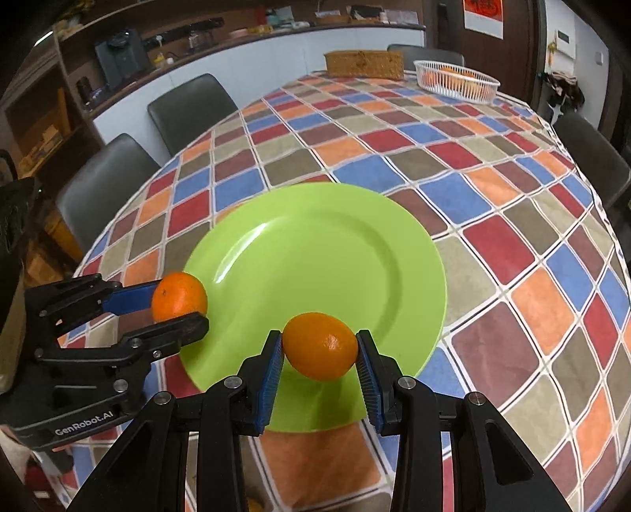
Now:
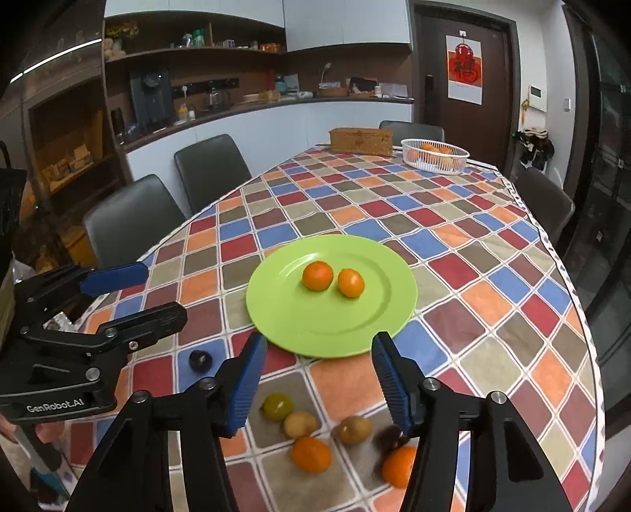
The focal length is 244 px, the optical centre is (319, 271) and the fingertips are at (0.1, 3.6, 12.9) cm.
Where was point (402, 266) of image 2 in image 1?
[421, 238]
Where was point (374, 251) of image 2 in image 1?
[375, 212]
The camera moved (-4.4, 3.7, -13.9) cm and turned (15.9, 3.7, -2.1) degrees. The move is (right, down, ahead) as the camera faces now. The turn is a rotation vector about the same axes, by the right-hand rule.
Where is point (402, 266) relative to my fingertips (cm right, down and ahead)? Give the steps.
Match in image 1: (421, 238)
Lens distortion: small
With the camera's turn undone = (421, 238) rotated by (-15.9, -3.7, 2.1) degrees = (403, 310)
Parallax in y = 310 - 266 = 44 px
Pixels from centre = 310 - 271 = 39 px
Depth = (focal length * move down - pixels from centre * move ahead) / parallax = (244 * 3.7 - 39 * (-13.9)) / 44 = (902.8 - (-542.1)) / 44 = 1444.9 / 44 = 32.8 cm
Right of the camera: about 11.6 cm
Down from the camera: about -0.7 cm
From the fingertips = (right, down, depth) - fingertips = (11.6, -0.7, 32.8) - (0.1, 3.6, 12.9) = (11.5, -4.3, 19.9) cm
If I closed now, would that point be between the fingertips? no
